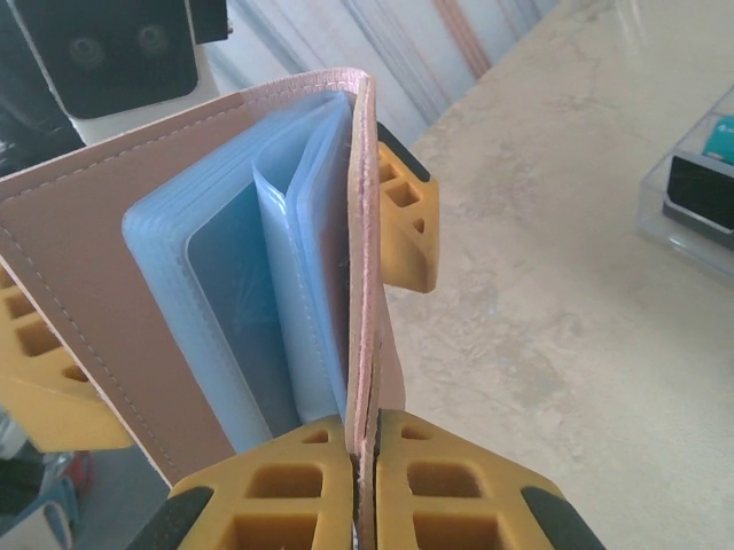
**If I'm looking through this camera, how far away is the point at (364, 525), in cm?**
7.0 cm from the camera.

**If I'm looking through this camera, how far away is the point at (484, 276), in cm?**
45.6 cm from the camera.

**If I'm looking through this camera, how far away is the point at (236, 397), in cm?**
8.7 cm from the camera.

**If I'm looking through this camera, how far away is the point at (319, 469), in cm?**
7.0 cm from the camera.

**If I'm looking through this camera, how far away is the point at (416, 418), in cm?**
8.8 cm from the camera.

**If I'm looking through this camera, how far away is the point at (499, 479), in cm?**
6.6 cm from the camera.

